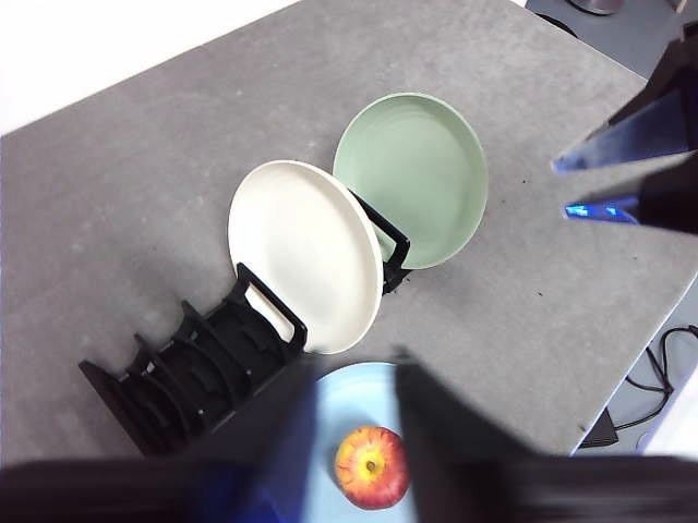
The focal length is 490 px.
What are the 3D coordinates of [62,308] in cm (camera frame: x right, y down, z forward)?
(-32.9, 5.2, 55.6)

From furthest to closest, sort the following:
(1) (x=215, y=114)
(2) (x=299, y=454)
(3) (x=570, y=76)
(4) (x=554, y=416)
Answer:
1. (3) (x=570, y=76)
2. (1) (x=215, y=114)
3. (4) (x=554, y=416)
4. (2) (x=299, y=454)

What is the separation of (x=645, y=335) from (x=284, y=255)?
442 millimetres

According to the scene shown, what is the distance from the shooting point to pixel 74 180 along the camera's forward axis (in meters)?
0.652

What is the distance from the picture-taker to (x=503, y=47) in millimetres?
890

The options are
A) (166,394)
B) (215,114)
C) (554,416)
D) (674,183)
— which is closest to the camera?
(674,183)

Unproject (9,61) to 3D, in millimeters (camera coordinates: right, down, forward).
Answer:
(-440, -254, 624)

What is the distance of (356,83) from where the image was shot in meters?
0.804

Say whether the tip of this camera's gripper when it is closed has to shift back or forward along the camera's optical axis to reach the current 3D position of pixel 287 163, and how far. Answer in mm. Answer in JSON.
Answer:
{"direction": "forward", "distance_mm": 340}

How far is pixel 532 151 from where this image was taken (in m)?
0.752

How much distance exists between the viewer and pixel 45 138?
2.242 feet

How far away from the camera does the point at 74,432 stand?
48.8 cm

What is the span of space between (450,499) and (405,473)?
37.5 cm

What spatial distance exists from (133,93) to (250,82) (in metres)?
0.173

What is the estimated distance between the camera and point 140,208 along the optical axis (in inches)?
25.12

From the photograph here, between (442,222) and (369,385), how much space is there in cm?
19.9

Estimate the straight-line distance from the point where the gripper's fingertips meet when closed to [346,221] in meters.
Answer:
0.346

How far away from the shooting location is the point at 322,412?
0.511 m

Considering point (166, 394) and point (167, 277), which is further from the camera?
point (167, 277)

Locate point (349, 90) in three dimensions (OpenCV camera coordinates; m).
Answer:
(-0.012, -0.274, 0.793)

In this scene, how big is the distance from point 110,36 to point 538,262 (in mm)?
666

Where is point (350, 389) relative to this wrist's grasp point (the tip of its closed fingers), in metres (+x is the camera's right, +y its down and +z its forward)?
(-0.007, 0.108, 0.390)

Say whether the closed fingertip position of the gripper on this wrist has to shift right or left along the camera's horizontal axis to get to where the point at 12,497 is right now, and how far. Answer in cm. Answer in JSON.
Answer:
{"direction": "left", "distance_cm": 3.6}

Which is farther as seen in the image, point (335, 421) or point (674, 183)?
point (335, 421)

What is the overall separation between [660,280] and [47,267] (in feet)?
2.485

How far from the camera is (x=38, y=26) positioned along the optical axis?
621mm

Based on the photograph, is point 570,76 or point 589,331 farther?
point 570,76
